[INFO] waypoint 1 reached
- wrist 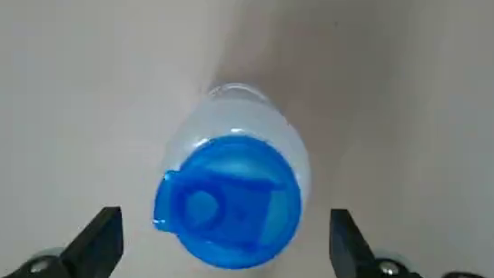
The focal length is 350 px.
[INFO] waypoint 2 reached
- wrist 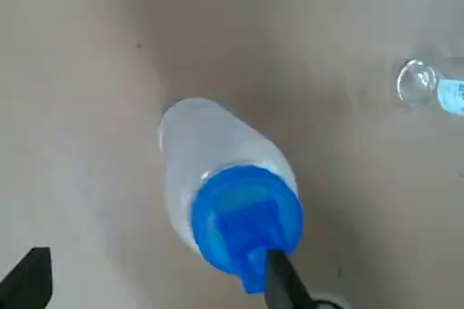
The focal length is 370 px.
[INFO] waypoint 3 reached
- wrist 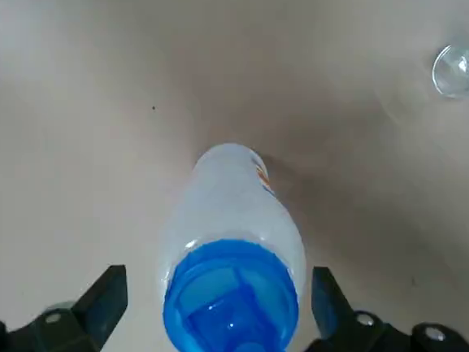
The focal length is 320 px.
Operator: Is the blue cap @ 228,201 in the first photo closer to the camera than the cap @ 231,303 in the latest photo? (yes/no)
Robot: No.
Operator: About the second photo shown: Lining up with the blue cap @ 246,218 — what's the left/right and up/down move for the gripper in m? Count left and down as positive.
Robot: -0.040, -0.009
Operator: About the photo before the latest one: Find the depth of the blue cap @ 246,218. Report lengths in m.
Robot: 0.176
